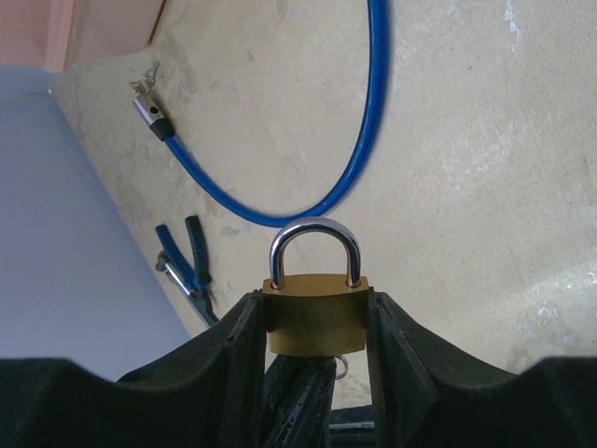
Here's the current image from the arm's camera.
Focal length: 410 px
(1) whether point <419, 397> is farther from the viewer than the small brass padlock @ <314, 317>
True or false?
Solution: False.
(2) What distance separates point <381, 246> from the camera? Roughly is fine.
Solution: ~36cm.
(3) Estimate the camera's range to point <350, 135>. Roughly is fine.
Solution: ~34cm.
